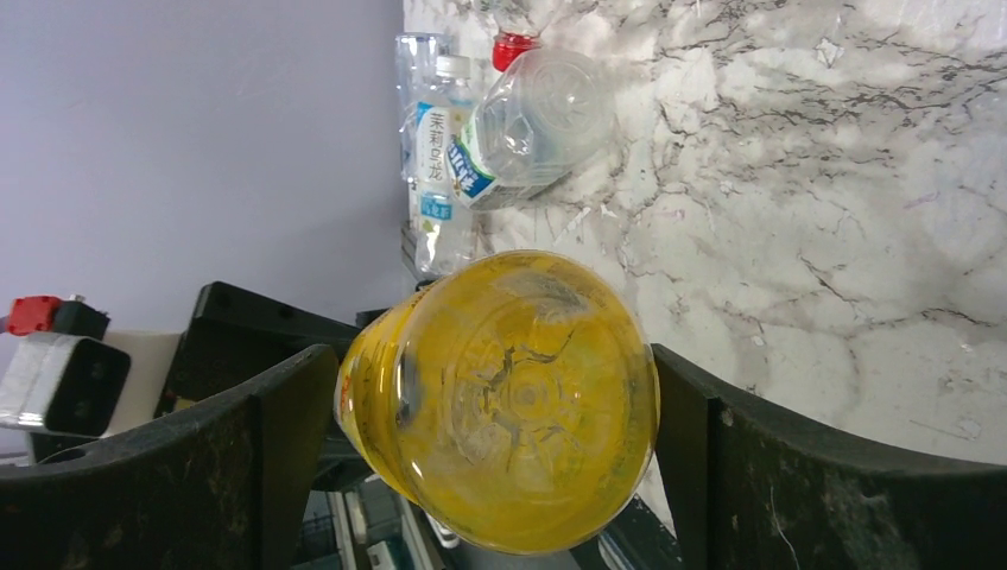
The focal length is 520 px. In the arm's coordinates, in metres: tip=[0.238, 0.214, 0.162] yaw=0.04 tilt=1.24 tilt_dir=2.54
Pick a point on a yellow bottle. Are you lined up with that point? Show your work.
Yellow bottle: at (498, 388)
Going straight down, the gripper lands at: (827, 291)
Error right in the picture ≈ 0.026 m (measured in the arm's xy plane; from this camera angle, the point appears left of the landing spot)
Error up in the picture ≈ 0.002 m
Picture right, in the arm's axes = (cos(yaw), sin(yaw)) = (cos(0.04), sin(0.04)) = (0.999, 0.040)
Picture up, in the arm's axes = (-sin(yaw), cos(yaw)) = (-0.040, 0.999)
Move = error right · picture right + error up · picture up = 0.026 · (0.999, 0.040) + 0.002 · (-0.040, 0.999) = (0.026, 0.003) m
New position = tip + move = (0.238, 0.214) + (0.026, 0.003) = (0.264, 0.217) m
Distance to move = √(0.026² + 0.003²) = 0.026 m
Lined up (within 0.02 m)? 0.026 ≥ 0.02, so no
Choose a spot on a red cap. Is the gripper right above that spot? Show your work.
Red cap: at (505, 46)
Going straight down, the gripper lands at: (827, 291)
Error right in the picture ≈ -0.208 m
Error up in the picture ≈ 0.118 m
Picture right, in the arm's axes = (cos(yaw), sin(yaw)) = (cos(0.04), sin(0.04)) = (0.999, 0.040)
Picture up, in the arm's axes = (-sin(yaw), cos(yaw)) = (-0.040, 0.999)
Move = error right · picture right + error up · picture up = -0.208 · (0.999, 0.040) + 0.118 · (-0.040, 0.999) = (-0.213, 0.110) m
New position = tip + move = (0.238, 0.214) + (-0.213, 0.110) = (0.025, 0.324) m
Distance to move = √((-0.213)² + 0.110²) = 0.240 m
Lined up (within 0.02 m)? 0.240 ≥ 0.02, so no
